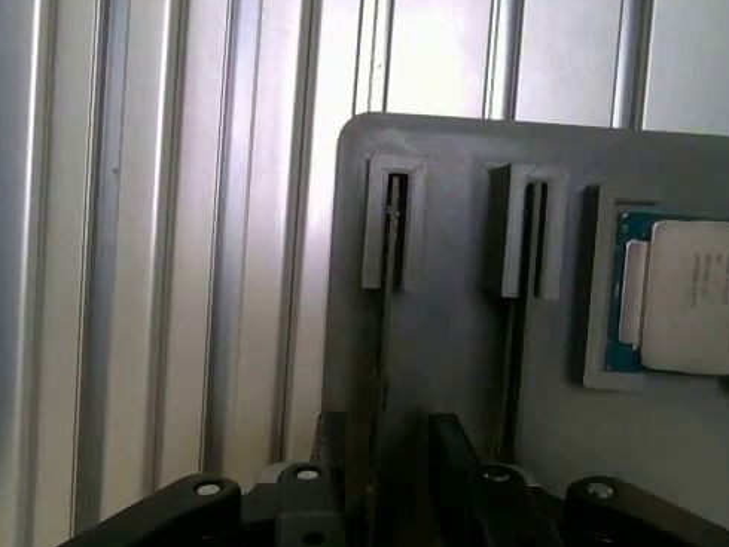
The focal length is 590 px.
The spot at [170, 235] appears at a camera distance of 182 mm.
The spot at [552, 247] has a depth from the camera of 152 mm.
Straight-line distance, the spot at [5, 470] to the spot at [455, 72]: 190 mm.
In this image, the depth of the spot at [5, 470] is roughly 183 mm.
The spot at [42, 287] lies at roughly 181 mm from the camera.
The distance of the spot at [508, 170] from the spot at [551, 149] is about 28 mm.
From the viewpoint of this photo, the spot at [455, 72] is 179 mm away.
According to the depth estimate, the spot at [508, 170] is 154 mm from the camera.
